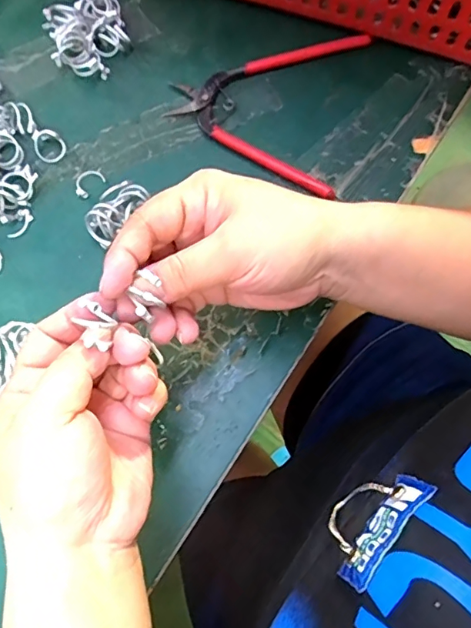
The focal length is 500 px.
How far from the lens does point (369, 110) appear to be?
1.233 feet

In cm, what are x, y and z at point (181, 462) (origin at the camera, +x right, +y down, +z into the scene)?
(-3.3, 9.0, 30.2)

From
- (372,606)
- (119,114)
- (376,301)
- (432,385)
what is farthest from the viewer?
(432,385)

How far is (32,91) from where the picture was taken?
0.387m

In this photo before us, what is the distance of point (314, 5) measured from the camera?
1.235 ft

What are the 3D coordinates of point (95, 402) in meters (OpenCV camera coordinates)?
(-0.069, 0.044, 0.244)

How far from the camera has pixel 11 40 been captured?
40.4 centimetres

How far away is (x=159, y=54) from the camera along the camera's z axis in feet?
1.302

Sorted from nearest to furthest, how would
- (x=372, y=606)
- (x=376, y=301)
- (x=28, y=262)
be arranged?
(x=372, y=606)
(x=376, y=301)
(x=28, y=262)

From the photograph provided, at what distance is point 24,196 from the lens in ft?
1.145

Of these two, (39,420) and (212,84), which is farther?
(212,84)

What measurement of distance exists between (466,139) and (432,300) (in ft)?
3.831

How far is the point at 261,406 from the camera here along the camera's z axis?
0.309 meters

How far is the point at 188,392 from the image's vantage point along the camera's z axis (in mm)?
313

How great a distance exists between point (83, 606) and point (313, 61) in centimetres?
39.0

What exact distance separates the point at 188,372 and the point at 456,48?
30.7 centimetres

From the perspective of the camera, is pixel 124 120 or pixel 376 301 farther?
pixel 124 120

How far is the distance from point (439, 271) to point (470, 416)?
0.077m

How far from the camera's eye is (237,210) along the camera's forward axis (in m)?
0.235

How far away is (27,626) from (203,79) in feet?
1.165

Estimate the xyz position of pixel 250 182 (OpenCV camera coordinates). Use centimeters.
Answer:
(0.7, -6.4, 24.4)

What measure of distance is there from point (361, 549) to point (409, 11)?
34.7 centimetres

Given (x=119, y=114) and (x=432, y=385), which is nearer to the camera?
(x=119, y=114)
